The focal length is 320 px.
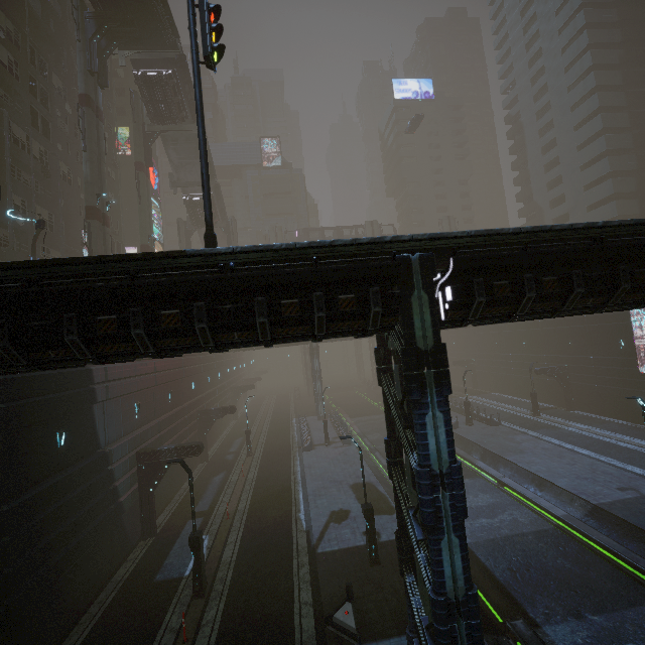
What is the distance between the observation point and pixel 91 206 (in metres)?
24.5

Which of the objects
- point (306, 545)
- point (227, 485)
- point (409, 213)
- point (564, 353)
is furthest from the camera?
point (409, 213)

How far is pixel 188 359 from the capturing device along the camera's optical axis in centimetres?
2991

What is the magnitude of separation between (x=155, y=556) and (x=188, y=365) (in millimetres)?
15884

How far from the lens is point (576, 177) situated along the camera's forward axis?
47.2 meters

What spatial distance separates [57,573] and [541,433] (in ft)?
111

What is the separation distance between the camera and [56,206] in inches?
1206

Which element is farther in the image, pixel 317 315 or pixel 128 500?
pixel 128 500

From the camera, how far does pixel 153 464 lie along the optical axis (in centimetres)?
1853

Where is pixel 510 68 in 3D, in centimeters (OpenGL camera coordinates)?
(3409, 4616, -5850)

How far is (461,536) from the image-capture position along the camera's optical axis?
7863mm

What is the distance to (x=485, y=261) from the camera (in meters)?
7.81

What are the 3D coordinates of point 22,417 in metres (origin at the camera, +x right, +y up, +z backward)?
(-10.28, -3.26, -11.05)

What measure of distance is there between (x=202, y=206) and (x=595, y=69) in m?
57.1

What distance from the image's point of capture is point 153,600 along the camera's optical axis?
13609mm

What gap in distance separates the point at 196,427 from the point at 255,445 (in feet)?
22.8

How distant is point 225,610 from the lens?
1268cm

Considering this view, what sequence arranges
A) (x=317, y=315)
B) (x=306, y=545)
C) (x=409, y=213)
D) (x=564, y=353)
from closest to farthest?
1. (x=317, y=315)
2. (x=306, y=545)
3. (x=564, y=353)
4. (x=409, y=213)

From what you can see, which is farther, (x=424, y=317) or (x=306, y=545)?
(x=306, y=545)

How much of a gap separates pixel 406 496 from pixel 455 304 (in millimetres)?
5936

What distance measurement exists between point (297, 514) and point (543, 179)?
61611 millimetres

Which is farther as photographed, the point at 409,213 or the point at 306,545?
the point at 409,213

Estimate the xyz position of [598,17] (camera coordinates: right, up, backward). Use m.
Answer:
(37.74, 41.74, -44.16)
